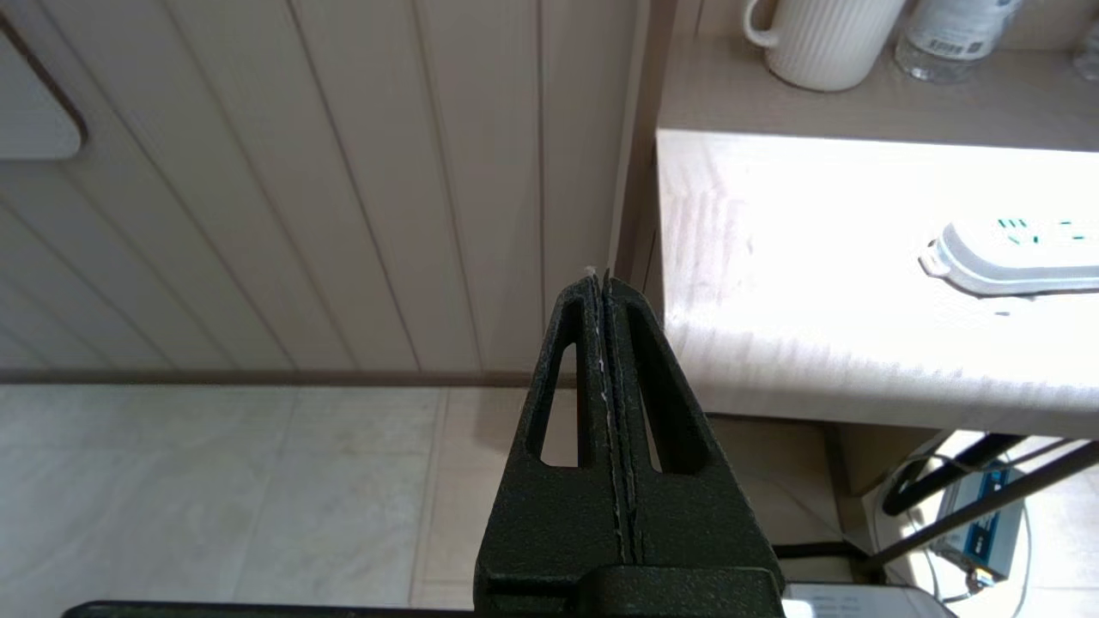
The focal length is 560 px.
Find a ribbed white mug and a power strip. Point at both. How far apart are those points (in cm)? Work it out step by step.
Ribbed white mug: pixel (824, 43), depth ≈ 43.8 cm
Power strip: pixel (1013, 258), depth ≈ 31.4 cm
Difference across the image ≈ 19.1 cm
Depth difference = 43.8 − 31.4 = 12.4 cm
Total distance = √(difference across the image² + depth difference²) = √(19.1² + 12.4²) = 22.8 cm
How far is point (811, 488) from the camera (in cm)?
99.5
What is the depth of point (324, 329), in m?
1.00
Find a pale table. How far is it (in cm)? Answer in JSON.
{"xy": [773, 343], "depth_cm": 32.3}
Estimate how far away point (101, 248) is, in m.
0.86
